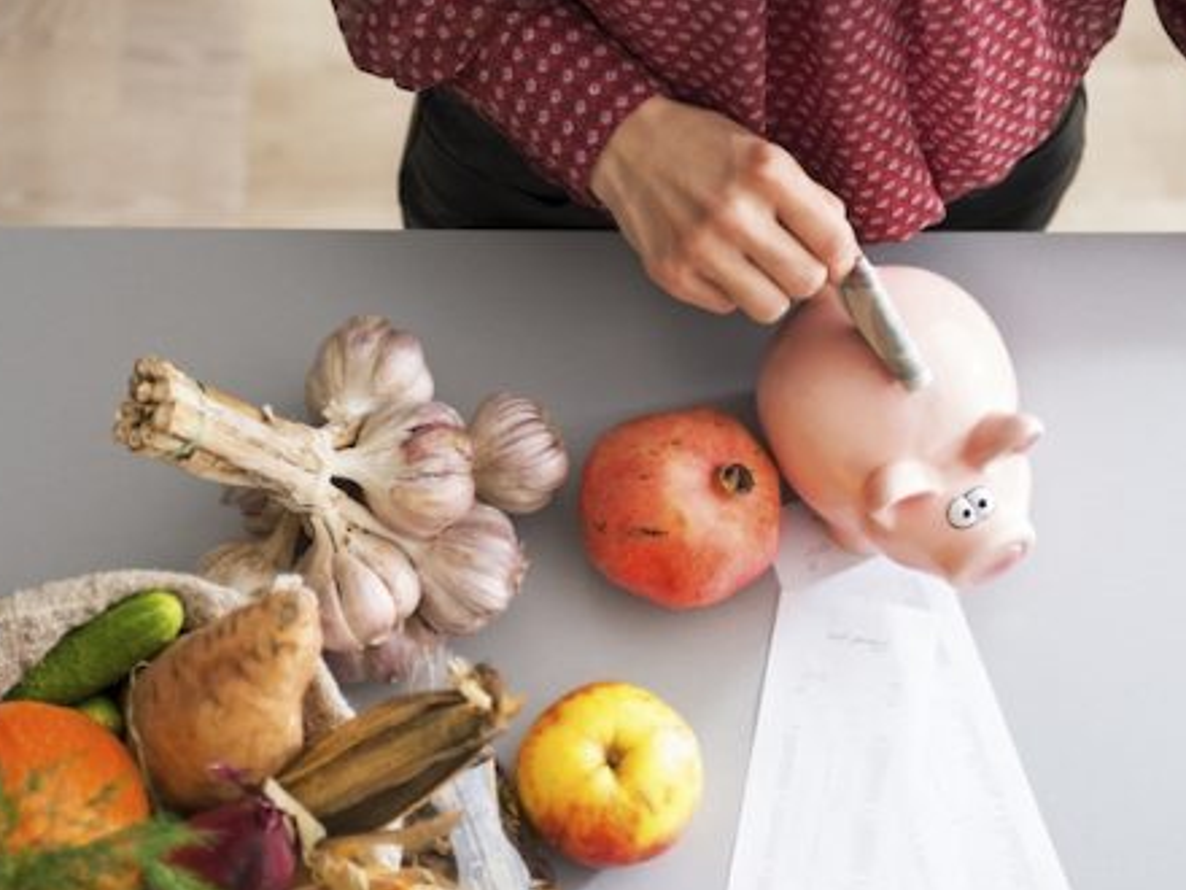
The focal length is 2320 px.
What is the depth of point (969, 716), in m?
1.148
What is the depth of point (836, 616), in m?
1.159
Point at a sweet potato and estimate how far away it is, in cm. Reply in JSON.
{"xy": [227, 699], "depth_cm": 94.5}
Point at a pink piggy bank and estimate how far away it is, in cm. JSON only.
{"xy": [901, 435], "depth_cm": 107.2}
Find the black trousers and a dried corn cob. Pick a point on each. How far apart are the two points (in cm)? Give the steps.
Black trousers: pixel (524, 198), depth ≈ 131.7 cm
Dried corn cob: pixel (400, 751), depth ≈ 94.3 cm
Gap in the image plane ≈ 29.5 cm
Depth gap = 131.7 - 94.3 = 37.4 cm
Straight-line distance = √(gap in the image plane² + depth gap²) = √(29.5² + 37.4²) = 47.6 cm
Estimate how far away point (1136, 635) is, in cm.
116.5
